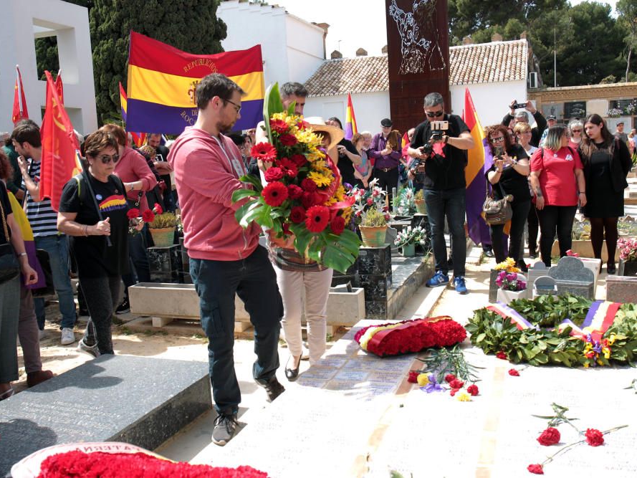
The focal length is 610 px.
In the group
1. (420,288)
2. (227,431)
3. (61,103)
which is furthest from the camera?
(420,288)

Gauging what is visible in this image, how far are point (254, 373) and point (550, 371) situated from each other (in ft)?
5.68

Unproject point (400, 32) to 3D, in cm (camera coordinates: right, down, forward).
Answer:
(191, -479, 1412)

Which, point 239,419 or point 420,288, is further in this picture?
point 420,288

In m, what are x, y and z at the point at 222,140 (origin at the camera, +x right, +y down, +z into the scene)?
(-0.53, -0.54, 3.36)

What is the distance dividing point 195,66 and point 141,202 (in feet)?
6.20

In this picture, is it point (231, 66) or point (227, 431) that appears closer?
point (227, 431)

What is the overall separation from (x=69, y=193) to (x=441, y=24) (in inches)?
457

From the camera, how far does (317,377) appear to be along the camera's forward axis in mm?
3491

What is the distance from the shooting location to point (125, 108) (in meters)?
9.68

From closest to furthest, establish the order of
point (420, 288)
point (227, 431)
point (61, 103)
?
1. point (227, 431)
2. point (61, 103)
3. point (420, 288)

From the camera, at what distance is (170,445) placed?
11.4 feet

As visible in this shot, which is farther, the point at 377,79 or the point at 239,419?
the point at 377,79

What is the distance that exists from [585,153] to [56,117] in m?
5.56

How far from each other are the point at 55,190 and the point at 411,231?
4.01 metres

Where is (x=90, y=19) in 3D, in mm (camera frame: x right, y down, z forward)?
(-8297, -7988, 22411)

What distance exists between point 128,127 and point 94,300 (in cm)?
299

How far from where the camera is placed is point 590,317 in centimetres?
405

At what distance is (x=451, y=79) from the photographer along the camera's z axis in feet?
97.4

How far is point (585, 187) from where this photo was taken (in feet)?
22.6

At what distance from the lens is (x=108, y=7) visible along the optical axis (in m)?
22.1

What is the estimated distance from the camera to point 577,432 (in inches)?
105

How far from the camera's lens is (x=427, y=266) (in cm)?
728
